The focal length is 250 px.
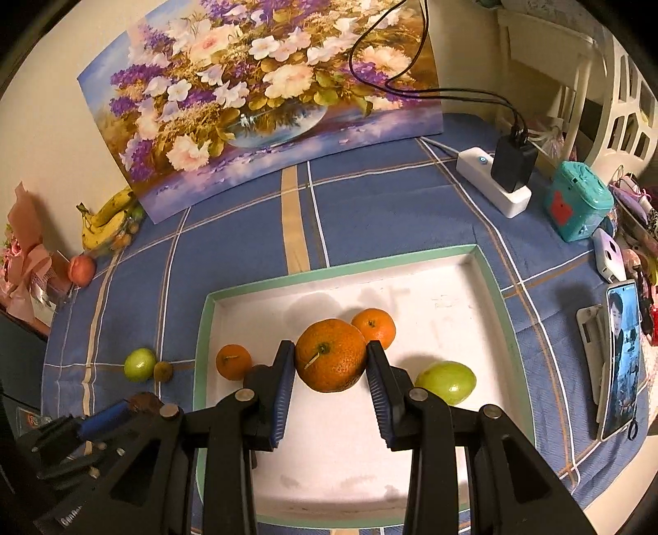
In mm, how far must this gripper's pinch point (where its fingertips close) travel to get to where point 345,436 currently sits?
110

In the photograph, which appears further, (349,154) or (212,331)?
(349,154)

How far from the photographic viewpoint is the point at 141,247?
0.396m

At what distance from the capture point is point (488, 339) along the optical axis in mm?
196

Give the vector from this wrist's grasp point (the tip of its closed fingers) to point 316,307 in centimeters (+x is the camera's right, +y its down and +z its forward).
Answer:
(-1.3, -1.1, 12.3)

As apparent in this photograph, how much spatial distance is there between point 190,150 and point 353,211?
29.9 centimetres

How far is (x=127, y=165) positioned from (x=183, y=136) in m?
0.135

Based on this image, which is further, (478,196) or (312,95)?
(312,95)

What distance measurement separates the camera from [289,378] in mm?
101

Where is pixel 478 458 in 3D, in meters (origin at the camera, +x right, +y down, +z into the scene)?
(0.046, 0.054, 0.053)

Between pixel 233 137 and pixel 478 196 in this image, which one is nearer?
pixel 478 196

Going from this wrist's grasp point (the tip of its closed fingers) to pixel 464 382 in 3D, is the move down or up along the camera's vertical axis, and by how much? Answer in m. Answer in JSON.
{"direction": "down", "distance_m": 0.037}

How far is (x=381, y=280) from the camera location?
251mm

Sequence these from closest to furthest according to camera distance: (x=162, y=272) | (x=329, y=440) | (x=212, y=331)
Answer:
(x=329, y=440) < (x=212, y=331) < (x=162, y=272)

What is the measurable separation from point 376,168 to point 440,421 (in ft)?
1.149

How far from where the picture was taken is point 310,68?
273 millimetres

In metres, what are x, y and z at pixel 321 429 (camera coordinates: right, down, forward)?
(-0.006, 0.127, 0.193)

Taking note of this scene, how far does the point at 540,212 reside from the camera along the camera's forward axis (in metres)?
0.245

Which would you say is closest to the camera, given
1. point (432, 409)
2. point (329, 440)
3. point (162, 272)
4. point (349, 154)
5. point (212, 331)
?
point (432, 409)

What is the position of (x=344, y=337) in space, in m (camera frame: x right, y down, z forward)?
(0.007, 0.024, 0.110)

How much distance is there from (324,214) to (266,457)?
28.0 centimetres

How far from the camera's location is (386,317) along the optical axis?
203mm

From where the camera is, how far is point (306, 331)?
4.59 inches

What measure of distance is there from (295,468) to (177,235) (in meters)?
0.388

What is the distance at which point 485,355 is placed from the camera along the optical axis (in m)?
0.190

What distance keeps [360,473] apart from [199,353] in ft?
0.626

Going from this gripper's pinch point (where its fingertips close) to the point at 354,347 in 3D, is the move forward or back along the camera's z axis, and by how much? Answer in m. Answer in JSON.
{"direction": "back", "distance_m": 0.021}
